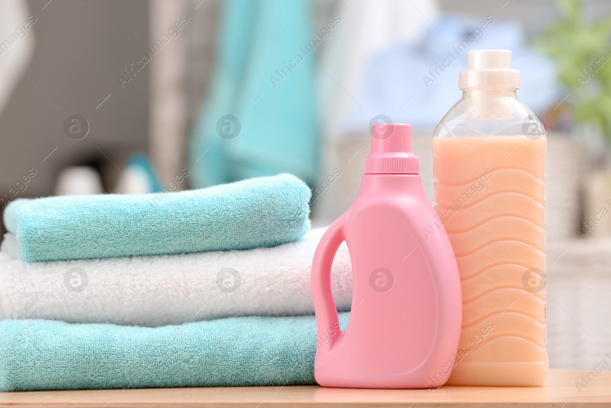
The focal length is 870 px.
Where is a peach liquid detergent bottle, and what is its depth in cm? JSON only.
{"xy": [493, 223], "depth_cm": 72.6}
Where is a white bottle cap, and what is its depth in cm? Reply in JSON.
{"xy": [488, 70], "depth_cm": 74.3}
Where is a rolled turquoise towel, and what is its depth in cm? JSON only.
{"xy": [160, 220], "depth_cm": 76.0}
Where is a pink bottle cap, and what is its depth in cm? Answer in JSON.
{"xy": [391, 150], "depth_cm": 72.5}
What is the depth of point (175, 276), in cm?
76.4
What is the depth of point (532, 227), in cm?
72.6
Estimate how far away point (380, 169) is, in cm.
71.7
